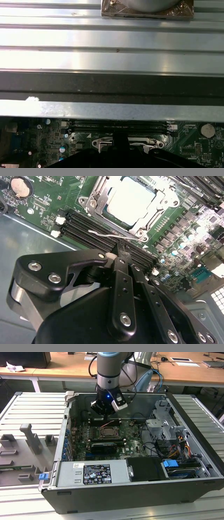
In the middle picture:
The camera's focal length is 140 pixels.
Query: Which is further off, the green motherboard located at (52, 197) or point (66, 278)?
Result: The green motherboard located at (52, 197).
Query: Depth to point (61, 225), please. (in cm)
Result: Around 17 cm.
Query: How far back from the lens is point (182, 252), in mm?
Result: Around 199 mm.
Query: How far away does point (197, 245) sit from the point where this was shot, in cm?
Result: Around 19 cm.
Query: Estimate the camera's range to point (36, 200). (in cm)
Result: Around 17 cm.
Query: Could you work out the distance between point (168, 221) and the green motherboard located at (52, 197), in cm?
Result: Around 14 cm.
